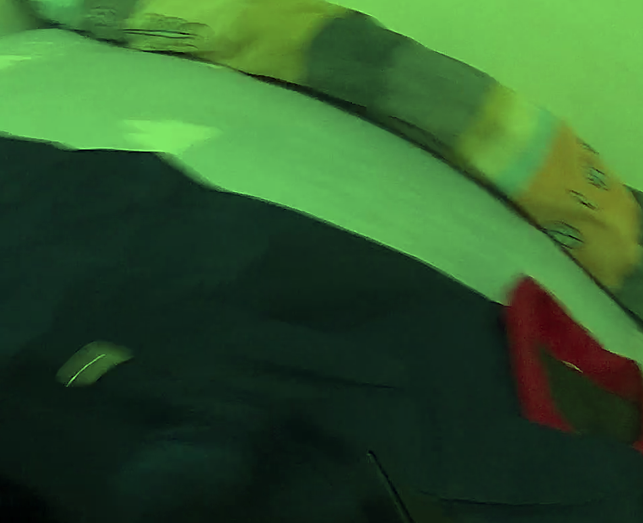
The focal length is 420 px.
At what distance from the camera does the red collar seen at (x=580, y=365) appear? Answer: 10.1 in.
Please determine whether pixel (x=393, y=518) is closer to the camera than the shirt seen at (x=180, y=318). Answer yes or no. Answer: Yes.
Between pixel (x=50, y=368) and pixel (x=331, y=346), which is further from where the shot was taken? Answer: Pixel (x=331, y=346).
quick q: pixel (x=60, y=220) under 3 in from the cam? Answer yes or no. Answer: No.
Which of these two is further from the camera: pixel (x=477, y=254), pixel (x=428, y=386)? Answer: Pixel (x=477, y=254).
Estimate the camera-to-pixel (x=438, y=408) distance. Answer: 6.6 in.
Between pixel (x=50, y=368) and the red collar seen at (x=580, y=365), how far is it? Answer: 12.5 in.
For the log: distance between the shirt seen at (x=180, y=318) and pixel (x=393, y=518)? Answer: 4.2 in.
